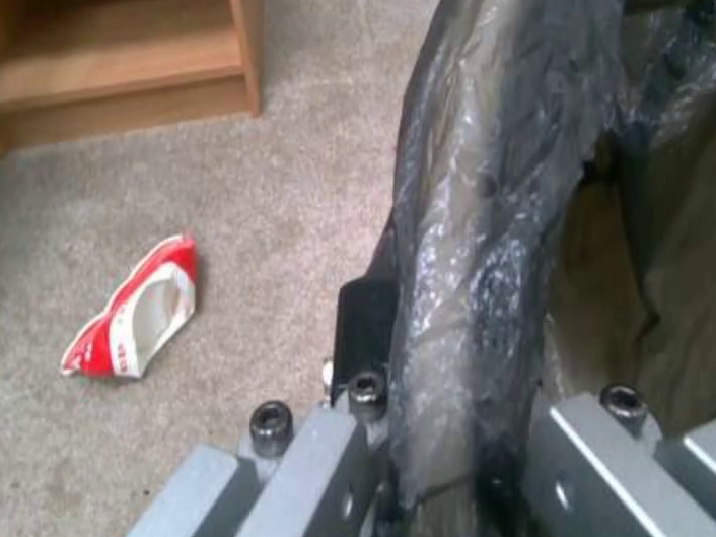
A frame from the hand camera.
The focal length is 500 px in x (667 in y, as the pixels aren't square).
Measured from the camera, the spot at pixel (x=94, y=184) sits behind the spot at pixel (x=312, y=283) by 12.6 centimeters.
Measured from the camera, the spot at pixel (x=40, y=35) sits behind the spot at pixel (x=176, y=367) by 24.7 centimeters.
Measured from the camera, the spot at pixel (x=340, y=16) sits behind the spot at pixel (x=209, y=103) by 13.8 centimeters.
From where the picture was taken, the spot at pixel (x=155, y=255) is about 59.6 centimeters away.
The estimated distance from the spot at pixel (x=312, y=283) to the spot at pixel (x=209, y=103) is 32.4 centimeters.
